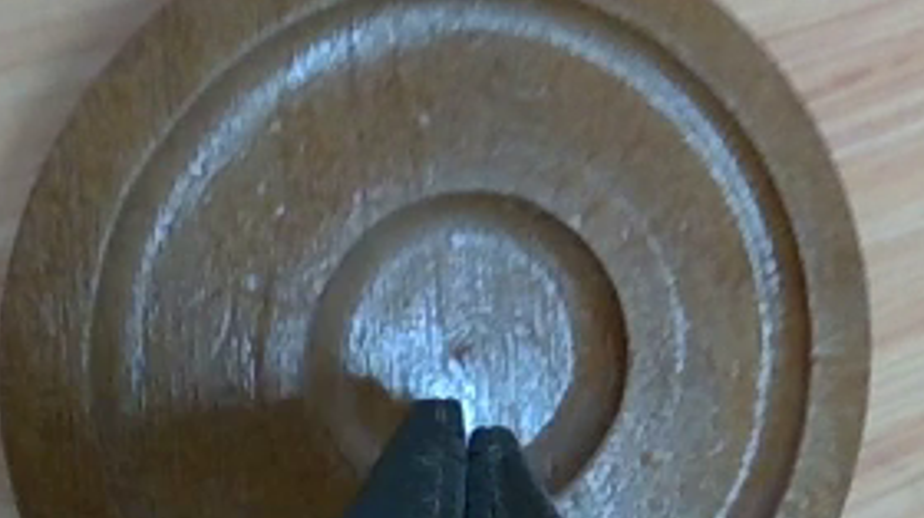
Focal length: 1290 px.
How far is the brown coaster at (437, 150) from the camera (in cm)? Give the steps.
Actual size ≈ 10.7 cm
Edge pixels: (10, 263), (861, 294)
Size in the image = √((861 - 10)² + (294 - 263)²) = 852 px
Depth = focal length × actual size / size in the image = 1290 × 10.7 / 852 = 16.2 cm
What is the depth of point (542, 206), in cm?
15.8
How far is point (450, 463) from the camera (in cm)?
12.1
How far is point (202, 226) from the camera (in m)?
0.148
